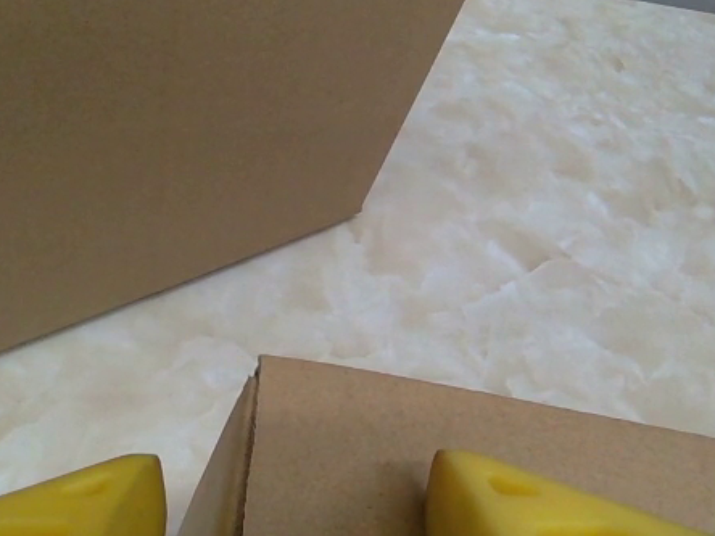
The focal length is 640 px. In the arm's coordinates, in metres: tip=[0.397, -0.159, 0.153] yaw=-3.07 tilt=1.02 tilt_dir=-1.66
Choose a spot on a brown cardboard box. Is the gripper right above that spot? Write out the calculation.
Brown cardboard box: pixel (81, 87)
Where the gripper would land: (292, 491)
Offset right in the picture ≈ -0.049 m
Offset up in the picture ≈ 0.100 m
Picture right, in the arm's axes = (cos(yaw), sin(yaw)) = (cos(-3.07), sin(-3.07)) = (-0.997, -0.072)
Picture up, in the arm's axes = (-sin(yaw), cos(yaw)) = (0.072, -0.997)
Move = offset right × picture right + offset up × picture up = -0.049 × (-0.997, -0.072) + 0.100 × (0.072, -0.997) = (0.056, -0.096) m
Goal = tip + move = (0.397, -0.159) + (0.056, -0.096) = (0.453, -0.255) m
Length of the move = √(0.056² + (-0.096)²) = 0.111 m
Lined up (within 0.02 m)? 0.111 ≥ 0.02, so no
